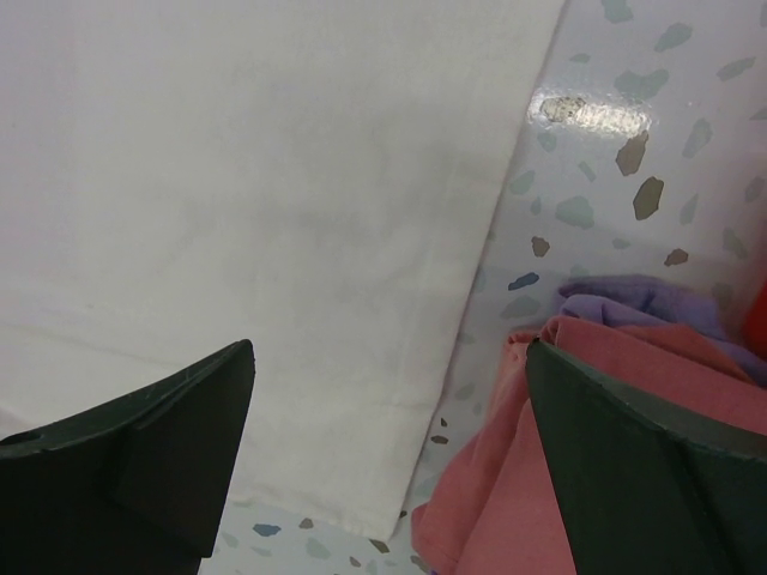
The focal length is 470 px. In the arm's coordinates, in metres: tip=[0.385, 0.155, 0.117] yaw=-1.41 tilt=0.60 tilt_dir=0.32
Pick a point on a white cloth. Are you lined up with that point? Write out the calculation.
White cloth: at (272, 173)
Where the gripper would land, going straight down: (412, 274)
Error right in the image ≈ -0.072 m
Error up in the image ≈ 0.052 m
Image right, in the arm's axes = (cos(yaw), sin(yaw)) = (cos(-1.41), sin(-1.41)) = (0.160, -0.987)
Image up, in the arm's axes = (-sin(yaw), cos(yaw)) = (0.987, 0.160)
Move = error right × image right + error up × image up = -0.072 × (0.160, -0.987) + 0.052 × (0.987, 0.160) = (0.040, 0.079) m
Target = tip + move = (0.385, 0.155) + (0.040, 0.079) = (0.425, 0.234) m
Distance to move = √(0.040² + 0.079²) = 0.089 m
Lined up (within 0.02 m)? 0.089 ≥ 0.02, so no
